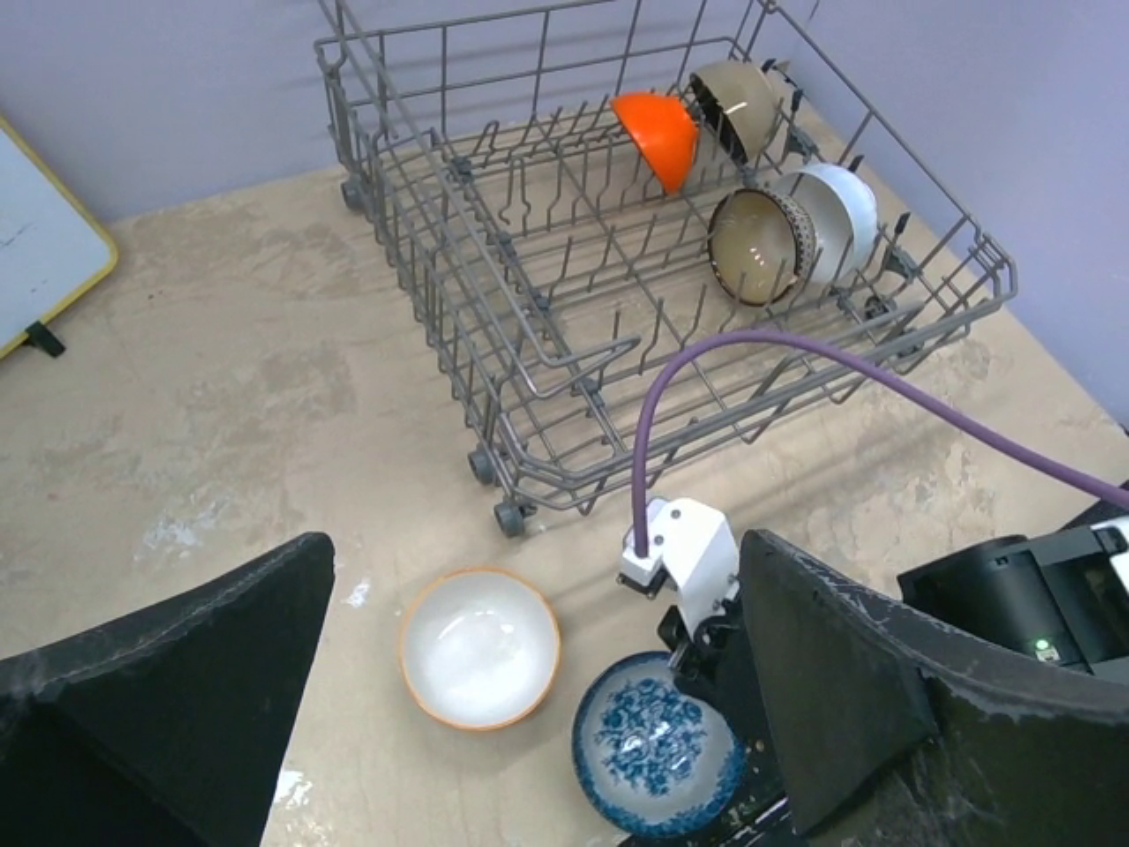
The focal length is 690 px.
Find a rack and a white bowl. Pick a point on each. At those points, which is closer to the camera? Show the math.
Rack: pixel (554, 274), depth ≈ 70.5 cm
White bowl: pixel (480, 639), depth ≈ 52.1 cm
Comparison: 52.1 < 70.5
Answer: white bowl
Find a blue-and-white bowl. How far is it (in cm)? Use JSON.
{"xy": [657, 757], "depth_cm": 49.4}
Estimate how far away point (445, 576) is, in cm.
50.4
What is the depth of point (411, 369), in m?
0.637
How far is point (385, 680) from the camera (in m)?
0.509
